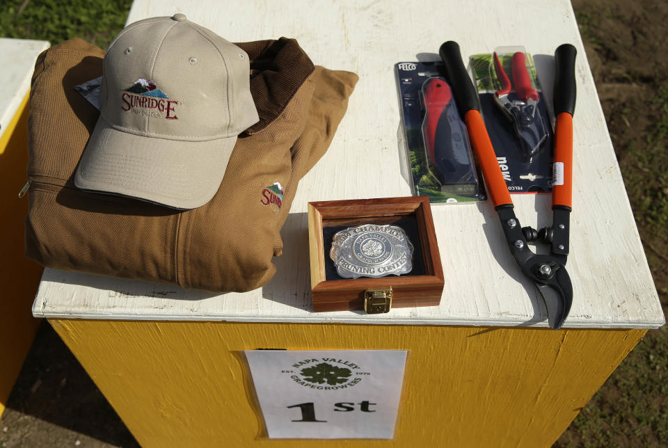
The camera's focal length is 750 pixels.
Which of the wooden box at pixel (357, 288) or the blister package at pixel (516, 117) is the shorter distance from the camera? The wooden box.
Quick one: depth of the brown canvas jacket at pixel (159, 229)? (in m) About 0.900 m.
Say the depth of the tan baseball cap at pixel (168, 114). (in m) About 0.903 m.
What distance is there between the brown canvas jacket at pixel (159, 229) and the blister package at pixel (516, 117)? (in m) About 0.548 m.
How far back from the lens is point (278, 10)? (in m) About 1.334 m.
Please tell me the depth of point (466, 157) as seen from the camera. (in m) About 1.075 m.
